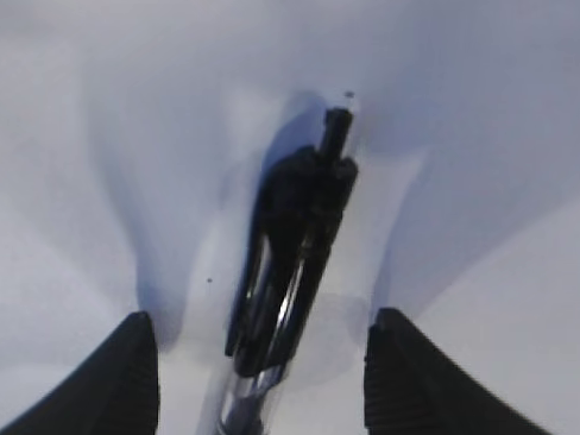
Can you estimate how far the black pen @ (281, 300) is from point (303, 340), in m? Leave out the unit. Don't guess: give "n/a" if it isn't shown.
0.021

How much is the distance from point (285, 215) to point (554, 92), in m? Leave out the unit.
0.051

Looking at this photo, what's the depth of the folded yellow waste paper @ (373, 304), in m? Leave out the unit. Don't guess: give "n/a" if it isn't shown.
n/a

